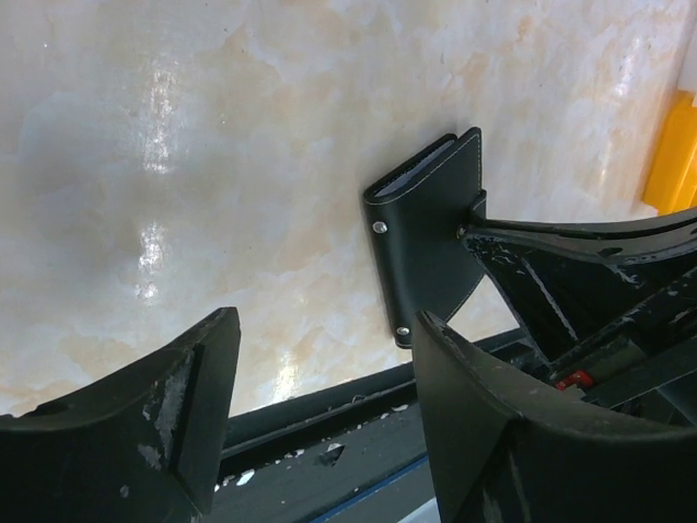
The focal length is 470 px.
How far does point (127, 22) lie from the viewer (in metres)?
0.131

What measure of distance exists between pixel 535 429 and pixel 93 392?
0.232ft

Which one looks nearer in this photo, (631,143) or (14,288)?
(14,288)

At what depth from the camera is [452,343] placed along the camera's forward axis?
0.114 metres

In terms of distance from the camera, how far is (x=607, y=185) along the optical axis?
1.470 feet

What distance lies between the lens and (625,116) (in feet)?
1.373

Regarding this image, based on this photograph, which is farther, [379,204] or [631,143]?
[631,143]

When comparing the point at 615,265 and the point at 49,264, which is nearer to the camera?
the point at 49,264

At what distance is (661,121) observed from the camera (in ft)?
1.598

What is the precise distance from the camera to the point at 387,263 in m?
0.240

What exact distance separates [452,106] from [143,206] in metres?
0.166

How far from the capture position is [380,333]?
276 mm

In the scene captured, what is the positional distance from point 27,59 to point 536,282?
8.72 inches

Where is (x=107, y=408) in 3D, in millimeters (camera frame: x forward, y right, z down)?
(71, -37, 23)

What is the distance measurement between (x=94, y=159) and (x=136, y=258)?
1.42 inches

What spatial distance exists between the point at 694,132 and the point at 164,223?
51.5 centimetres

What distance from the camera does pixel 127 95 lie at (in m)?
0.138

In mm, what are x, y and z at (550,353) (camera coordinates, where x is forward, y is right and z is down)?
(234, 98, 45)

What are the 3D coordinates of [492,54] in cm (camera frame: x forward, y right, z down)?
(25.6, 7.7, -11.1)

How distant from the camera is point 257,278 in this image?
0.649 feet

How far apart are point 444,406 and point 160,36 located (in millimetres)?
131

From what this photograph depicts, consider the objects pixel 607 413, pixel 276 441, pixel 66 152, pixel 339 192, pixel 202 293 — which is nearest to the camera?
pixel 607 413

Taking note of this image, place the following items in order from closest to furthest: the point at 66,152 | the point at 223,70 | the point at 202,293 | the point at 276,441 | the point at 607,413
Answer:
1. the point at 607,413
2. the point at 66,152
3. the point at 223,70
4. the point at 202,293
5. the point at 276,441
